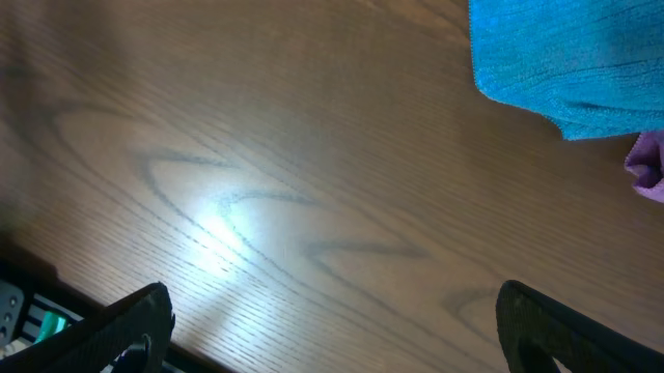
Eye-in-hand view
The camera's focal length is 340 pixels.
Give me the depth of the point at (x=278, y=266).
about 327 mm
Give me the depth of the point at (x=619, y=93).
about 235 mm
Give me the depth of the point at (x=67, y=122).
about 340 mm
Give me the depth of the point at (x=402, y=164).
about 303 mm
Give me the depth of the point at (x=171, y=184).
about 333 mm
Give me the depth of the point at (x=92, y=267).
about 353 mm
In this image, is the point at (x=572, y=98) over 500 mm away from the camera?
nope
